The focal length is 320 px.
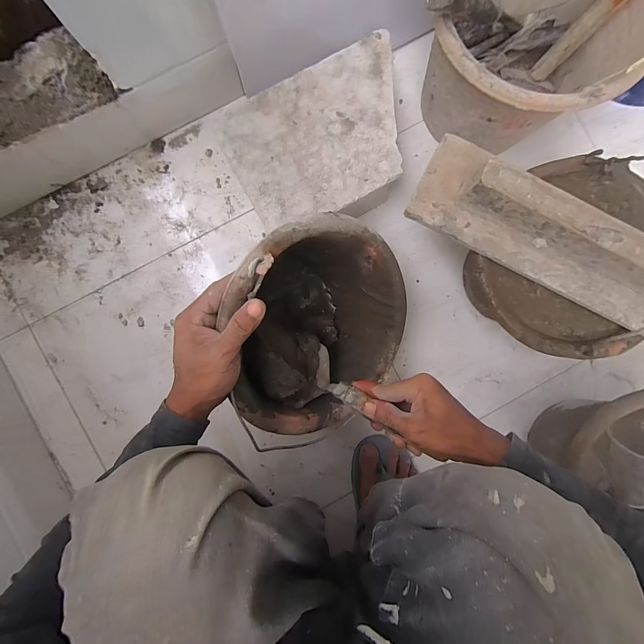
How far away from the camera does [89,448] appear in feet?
1.70

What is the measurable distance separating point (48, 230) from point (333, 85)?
512mm

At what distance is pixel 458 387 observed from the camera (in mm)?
554

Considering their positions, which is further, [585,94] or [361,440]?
[361,440]

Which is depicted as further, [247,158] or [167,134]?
[167,134]

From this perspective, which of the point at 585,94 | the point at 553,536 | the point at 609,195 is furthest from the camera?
the point at 609,195

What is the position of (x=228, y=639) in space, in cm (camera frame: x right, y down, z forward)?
(-5.2, 17.5, 17.8)

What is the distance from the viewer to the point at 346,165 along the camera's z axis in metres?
0.46

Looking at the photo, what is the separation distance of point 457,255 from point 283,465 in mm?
463

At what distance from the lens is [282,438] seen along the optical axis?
1.791 feet

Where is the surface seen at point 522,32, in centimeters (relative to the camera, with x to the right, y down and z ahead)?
(26.7, -38.5, 43.0)

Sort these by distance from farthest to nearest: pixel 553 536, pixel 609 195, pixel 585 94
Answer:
pixel 609 195 > pixel 585 94 > pixel 553 536

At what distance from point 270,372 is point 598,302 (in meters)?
0.39

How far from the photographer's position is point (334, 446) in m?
0.54

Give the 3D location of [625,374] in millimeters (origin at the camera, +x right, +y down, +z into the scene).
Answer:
(526, 91, 560)

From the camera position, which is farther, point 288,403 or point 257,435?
point 257,435

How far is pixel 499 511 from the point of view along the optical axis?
189mm

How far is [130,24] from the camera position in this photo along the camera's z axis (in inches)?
14.75

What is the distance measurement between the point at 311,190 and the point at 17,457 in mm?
583

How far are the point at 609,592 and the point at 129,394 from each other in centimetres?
59.5

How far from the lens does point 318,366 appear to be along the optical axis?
418 millimetres

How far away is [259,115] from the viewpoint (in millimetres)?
453
